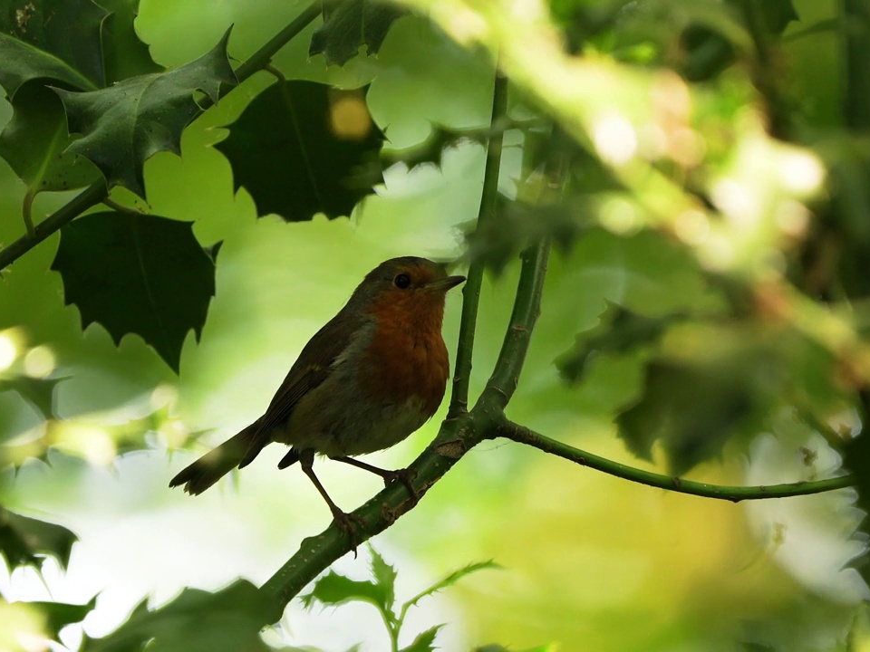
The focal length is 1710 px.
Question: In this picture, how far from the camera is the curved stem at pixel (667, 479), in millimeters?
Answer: 641

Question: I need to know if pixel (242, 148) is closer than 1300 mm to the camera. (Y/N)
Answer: Y

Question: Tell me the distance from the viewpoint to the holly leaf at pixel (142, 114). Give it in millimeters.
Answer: 649

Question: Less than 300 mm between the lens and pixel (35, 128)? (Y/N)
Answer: N

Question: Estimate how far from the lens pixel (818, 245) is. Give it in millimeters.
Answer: 486

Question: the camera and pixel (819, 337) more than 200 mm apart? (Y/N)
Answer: Y

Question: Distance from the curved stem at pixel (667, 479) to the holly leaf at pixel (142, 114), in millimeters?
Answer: 241

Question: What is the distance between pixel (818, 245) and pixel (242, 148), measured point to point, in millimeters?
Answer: 359

